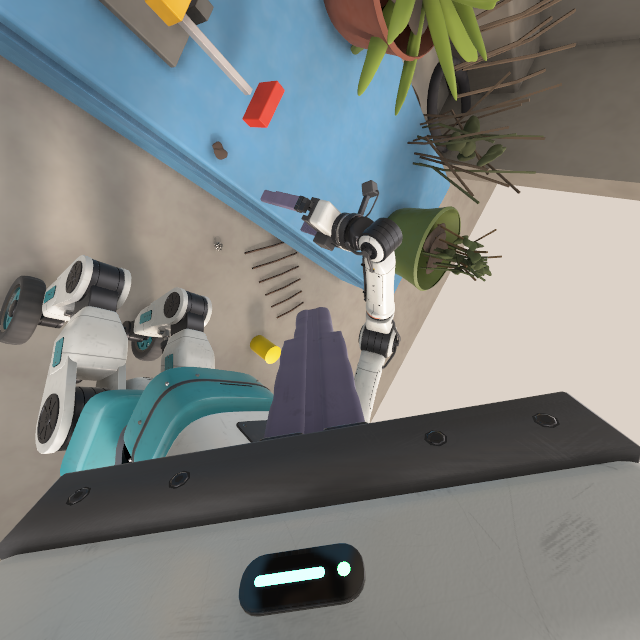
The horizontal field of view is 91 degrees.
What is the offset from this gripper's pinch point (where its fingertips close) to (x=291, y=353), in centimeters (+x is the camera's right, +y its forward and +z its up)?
(-1.0, -6.3, -1.2)

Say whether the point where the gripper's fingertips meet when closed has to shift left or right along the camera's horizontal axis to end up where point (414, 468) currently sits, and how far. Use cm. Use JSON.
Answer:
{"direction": "right", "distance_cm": 2.2}

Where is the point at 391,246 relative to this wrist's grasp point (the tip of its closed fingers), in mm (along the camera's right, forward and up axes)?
(126, 323, 129)

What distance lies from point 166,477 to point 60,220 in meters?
1.272

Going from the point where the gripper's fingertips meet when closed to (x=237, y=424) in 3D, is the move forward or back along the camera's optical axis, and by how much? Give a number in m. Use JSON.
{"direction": "forward", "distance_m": 0.252}

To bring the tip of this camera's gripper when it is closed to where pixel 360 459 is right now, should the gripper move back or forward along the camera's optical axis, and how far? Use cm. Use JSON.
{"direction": "back", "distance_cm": 14.1}

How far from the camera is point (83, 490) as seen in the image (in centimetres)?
7.2

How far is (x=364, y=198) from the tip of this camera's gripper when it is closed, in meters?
0.443

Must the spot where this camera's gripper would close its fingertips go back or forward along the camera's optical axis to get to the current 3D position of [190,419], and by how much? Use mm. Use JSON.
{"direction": "forward", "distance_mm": 303}

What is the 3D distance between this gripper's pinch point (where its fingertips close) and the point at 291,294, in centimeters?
168.0

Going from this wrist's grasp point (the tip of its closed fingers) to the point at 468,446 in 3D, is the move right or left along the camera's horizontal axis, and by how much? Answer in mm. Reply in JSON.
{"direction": "right", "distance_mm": 34}

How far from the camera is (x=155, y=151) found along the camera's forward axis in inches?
39.26

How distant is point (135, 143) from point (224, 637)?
1319 millimetres

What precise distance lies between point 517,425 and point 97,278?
3.028 ft

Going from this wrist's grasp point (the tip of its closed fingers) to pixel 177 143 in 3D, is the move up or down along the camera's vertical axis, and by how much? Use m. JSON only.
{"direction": "up", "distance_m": 0.446}

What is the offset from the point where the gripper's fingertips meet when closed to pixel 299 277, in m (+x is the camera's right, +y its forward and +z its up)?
(-0.120, 1.654, 0.259)

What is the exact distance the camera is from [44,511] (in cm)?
6.9

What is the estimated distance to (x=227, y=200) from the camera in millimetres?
1237

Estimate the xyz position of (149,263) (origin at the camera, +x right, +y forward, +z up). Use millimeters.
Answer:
(-680, 1236, 225)

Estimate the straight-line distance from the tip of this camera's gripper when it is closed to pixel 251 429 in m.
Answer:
0.315
